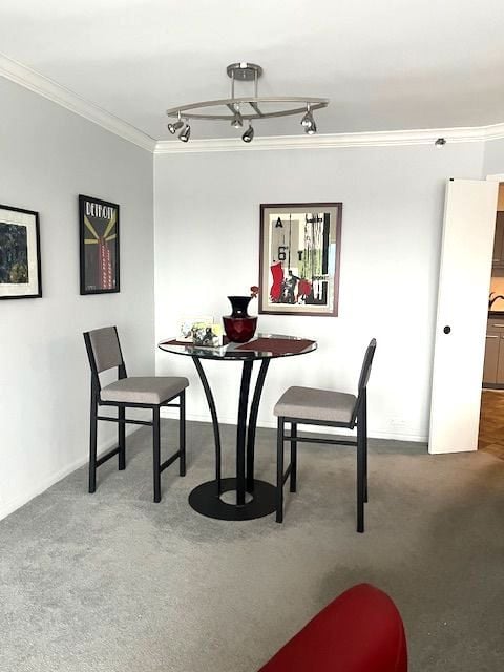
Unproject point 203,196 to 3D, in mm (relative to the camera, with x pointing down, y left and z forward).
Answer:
(-1159, 407, 4324)

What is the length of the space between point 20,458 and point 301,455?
1.89 meters

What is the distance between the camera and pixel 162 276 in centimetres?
448

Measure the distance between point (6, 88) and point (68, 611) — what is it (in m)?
2.52

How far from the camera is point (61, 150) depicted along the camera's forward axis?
3.14 m

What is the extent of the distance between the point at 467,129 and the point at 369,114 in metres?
0.83

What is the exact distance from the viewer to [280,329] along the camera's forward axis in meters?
4.29

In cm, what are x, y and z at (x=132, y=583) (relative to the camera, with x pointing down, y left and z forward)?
(106, 51, 222)

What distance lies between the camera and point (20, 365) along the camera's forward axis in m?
2.87

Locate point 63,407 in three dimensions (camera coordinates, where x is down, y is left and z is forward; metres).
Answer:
(0.45, 1.19, 3.27)

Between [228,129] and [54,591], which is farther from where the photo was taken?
[228,129]

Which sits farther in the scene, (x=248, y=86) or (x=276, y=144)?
(x=276, y=144)

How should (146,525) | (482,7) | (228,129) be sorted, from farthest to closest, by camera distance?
1. (228,129)
2. (146,525)
3. (482,7)

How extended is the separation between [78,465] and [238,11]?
2782 mm

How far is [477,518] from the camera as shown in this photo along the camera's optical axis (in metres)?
2.84

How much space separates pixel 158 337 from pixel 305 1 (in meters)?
3.03

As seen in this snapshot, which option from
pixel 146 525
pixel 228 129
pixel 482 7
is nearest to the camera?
pixel 482 7

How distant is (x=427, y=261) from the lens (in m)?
3.98

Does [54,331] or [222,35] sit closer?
[222,35]

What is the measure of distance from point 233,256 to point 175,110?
1.84 meters

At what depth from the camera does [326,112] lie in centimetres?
343

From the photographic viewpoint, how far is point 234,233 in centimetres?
429

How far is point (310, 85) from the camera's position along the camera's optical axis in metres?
2.96
